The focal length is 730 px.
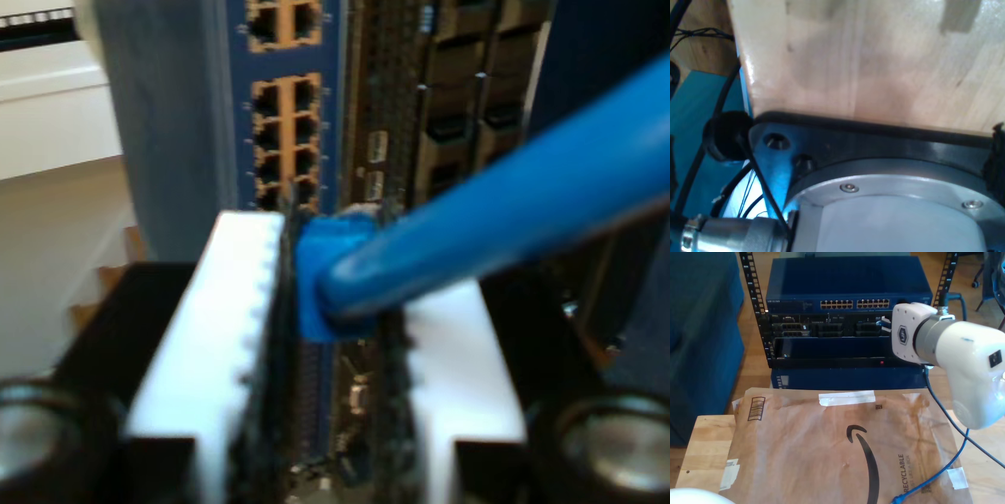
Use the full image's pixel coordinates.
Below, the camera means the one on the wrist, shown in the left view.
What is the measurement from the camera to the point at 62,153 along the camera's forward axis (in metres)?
2.383

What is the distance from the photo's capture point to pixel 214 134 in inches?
10.55

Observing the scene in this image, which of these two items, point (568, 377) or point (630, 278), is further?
point (630, 278)

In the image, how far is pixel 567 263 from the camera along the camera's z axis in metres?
0.472

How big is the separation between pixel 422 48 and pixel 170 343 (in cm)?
20.6

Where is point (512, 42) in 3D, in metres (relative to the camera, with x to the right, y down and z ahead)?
(0.068, -0.079, 0.275)

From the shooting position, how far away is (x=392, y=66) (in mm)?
264

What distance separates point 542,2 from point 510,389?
0.232 m

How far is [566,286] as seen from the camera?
1.567 ft

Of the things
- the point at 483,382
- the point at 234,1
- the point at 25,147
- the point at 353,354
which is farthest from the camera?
the point at 25,147

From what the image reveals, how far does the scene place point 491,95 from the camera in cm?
28.5

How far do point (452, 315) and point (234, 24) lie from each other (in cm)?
17.7

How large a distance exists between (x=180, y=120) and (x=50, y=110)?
2.162 meters

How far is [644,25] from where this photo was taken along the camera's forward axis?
0.379m

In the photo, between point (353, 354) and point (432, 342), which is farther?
point (353, 354)

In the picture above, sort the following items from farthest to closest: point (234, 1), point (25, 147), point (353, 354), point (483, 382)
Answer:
point (25, 147)
point (353, 354)
point (234, 1)
point (483, 382)

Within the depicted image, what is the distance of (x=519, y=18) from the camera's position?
0.270 meters

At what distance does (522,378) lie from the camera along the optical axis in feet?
0.251

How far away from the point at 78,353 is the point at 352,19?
194 millimetres

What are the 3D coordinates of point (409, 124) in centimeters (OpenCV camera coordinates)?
(2.9, -4.9, 27.9)

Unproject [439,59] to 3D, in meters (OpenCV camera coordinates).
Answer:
(0.039, -0.071, 0.267)

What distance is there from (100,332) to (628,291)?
434 millimetres
